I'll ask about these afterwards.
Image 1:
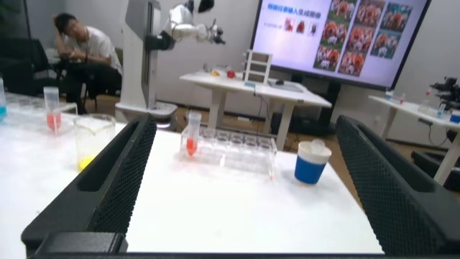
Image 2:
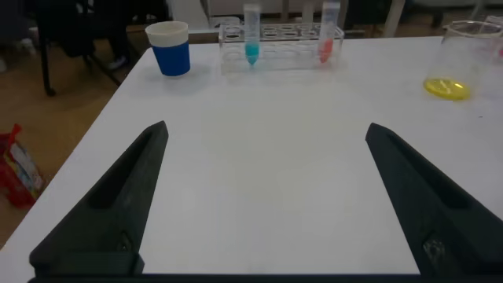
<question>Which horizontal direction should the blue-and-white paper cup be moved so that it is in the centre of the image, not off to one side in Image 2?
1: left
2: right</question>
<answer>2</answer>
